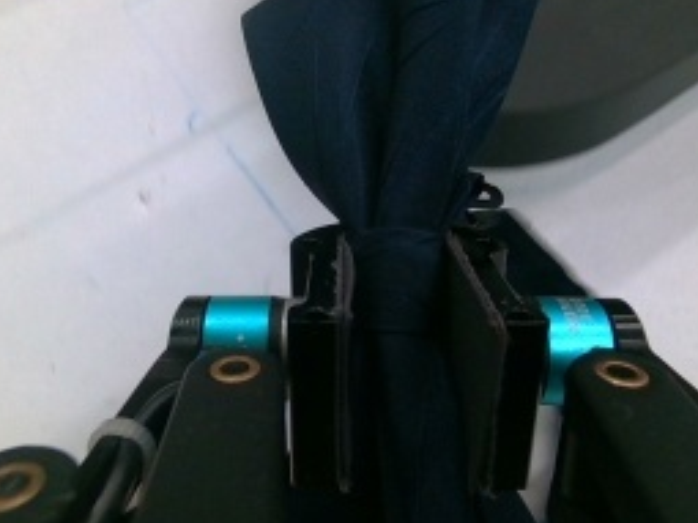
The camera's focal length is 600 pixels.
Prompt: Distance from pixel (124, 455) to pixel (392, 234)? Measure in cm.
Response: Around 4.4 cm

Prompt: Say which is nearer to the lens: pixel (576, 132) or the dark blue cloth seen at (398, 97).
Response: The dark blue cloth seen at (398, 97)

Prompt: Estimate the distance from the camera to pixel (335, 420). Measure in cm.
Response: Around 7.4 cm

